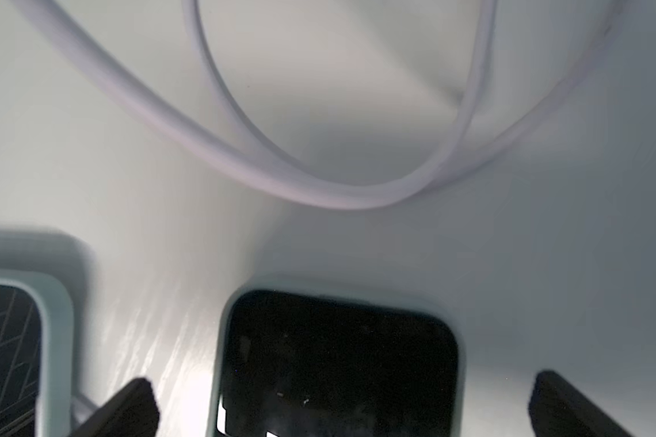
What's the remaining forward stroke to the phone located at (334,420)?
Approx. 1.3 cm.
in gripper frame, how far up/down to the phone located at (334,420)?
3.2 cm down.
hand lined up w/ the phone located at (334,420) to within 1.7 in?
yes
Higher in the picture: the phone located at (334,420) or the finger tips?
The finger tips.
